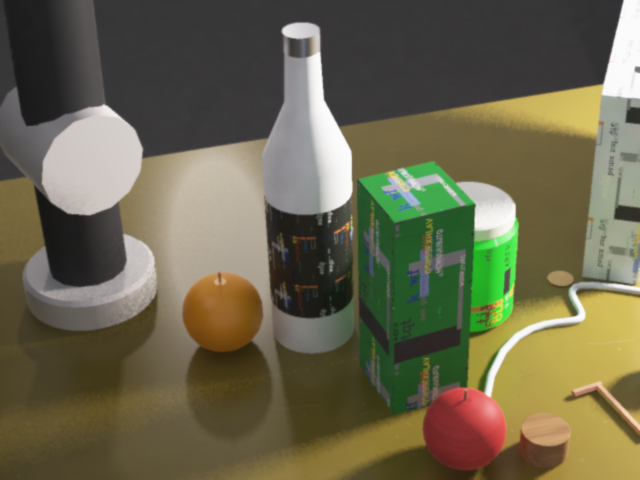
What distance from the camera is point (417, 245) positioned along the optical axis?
971mm

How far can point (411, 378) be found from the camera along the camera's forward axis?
1.045 meters

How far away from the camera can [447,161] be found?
4.633ft

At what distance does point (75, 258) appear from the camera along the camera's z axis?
1.152m

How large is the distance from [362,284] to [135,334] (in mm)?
241

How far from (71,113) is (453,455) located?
0.434 meters

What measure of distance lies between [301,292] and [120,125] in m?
0.215

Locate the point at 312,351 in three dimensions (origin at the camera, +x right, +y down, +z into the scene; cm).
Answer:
(-0.7, 10.1, 113.2)

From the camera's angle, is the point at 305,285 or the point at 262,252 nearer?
the point at 305,285

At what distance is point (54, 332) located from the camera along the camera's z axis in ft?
3.841

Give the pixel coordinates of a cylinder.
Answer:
[544,440]

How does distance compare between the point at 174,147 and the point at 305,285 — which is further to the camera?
the point at 174,147

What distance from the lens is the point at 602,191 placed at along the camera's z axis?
1.160 metres

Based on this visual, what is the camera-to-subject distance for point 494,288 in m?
1.122

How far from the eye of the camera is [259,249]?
1.276 meters

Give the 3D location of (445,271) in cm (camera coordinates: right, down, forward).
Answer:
(10.1, 2.5, 99.7)

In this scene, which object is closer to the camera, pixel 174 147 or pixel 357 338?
pixel 357 338

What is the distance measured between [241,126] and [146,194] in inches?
63.72
